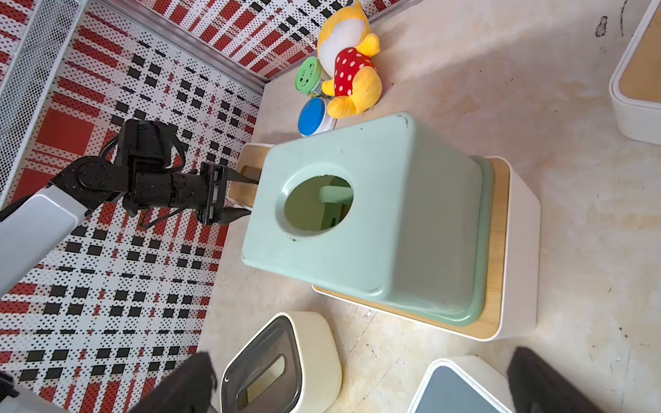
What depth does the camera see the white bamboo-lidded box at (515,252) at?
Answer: 223 mm
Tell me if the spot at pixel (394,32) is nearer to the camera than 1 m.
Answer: Yes
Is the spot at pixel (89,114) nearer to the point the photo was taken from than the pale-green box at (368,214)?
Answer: No
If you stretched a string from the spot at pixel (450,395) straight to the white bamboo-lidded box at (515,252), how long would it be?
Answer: 123 mm
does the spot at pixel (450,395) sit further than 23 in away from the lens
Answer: No
